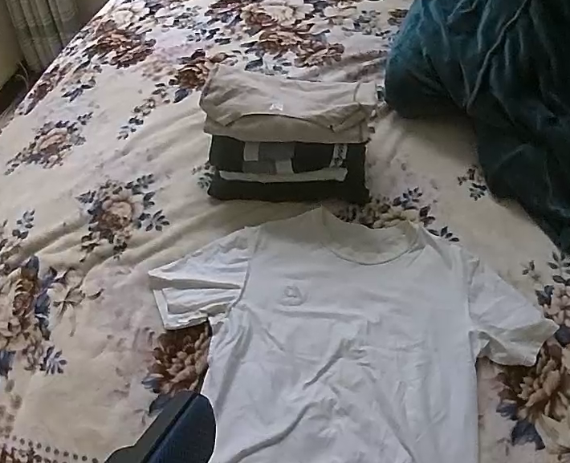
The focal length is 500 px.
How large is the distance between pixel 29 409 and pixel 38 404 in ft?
0.070

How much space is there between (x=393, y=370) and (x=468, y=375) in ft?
0.396

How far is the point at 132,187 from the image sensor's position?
1089mm

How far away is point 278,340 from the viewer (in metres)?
0.800

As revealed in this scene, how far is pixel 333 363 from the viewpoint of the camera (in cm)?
76.6

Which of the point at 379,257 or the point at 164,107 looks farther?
the point at 164,107

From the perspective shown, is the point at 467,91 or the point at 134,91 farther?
the point at 134,91

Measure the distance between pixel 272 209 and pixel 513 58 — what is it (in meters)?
0.617

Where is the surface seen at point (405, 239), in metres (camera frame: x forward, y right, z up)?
(0.918, 0.228, -0.015)

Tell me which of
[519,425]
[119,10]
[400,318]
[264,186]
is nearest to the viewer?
[519,425]

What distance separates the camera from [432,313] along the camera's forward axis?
0.808 metres

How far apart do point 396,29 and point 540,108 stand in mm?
631

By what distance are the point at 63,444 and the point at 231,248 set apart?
471 mm

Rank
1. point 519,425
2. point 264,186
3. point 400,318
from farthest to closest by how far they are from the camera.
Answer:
point 264,186 → point 400,318 → point 519,425

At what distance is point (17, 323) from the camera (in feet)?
2.847

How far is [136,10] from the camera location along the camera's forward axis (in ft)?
5.623

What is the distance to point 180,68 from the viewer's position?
1402 mm

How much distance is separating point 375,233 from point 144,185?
522 mm

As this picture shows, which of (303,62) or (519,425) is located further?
(303,62)

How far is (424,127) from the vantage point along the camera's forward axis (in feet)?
3.719

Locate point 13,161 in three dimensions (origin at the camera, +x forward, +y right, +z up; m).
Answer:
(1.212, -0.766, 0.190)

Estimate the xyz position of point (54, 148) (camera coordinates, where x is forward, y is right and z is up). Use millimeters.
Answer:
(1220, -634, 220)

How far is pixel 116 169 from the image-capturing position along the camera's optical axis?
1127 millimetres
